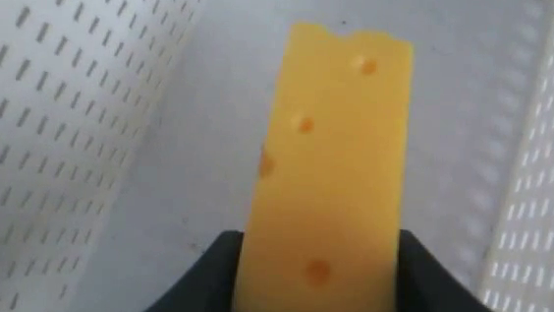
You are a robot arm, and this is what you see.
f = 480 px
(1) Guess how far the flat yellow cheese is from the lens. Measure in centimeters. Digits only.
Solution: 10.8
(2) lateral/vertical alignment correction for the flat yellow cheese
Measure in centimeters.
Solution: 0.3 to the right and 3.4 up
